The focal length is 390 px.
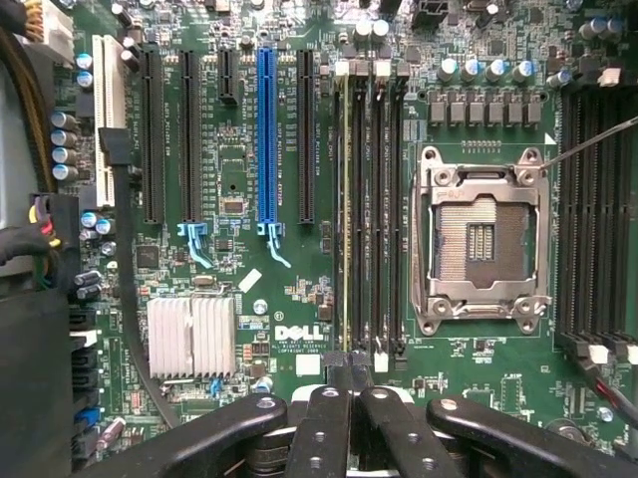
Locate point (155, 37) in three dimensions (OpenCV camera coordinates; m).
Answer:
(-0.087, -0.111, 0.208)

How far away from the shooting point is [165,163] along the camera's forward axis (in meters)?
0.212

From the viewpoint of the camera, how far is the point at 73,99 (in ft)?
0.685

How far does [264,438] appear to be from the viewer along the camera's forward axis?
0.307 ft

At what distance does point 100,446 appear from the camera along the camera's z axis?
208 millimetres

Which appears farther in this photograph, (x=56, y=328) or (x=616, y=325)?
(x=616, y=325)

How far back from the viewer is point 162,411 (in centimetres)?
20.8

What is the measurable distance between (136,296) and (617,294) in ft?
0.867

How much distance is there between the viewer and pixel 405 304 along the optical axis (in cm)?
21.6

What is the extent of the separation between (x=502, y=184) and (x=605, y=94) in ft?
0.237

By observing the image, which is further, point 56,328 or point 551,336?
point 551,336

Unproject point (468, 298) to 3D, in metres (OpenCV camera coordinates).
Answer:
(0.082, 0.030, 0.213)

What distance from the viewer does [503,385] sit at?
0.726 ft

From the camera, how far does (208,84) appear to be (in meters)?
0.210

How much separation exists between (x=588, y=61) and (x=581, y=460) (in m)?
0.214

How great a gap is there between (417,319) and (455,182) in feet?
0.254

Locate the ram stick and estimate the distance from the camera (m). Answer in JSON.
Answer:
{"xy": [346, 199], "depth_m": 0.190}
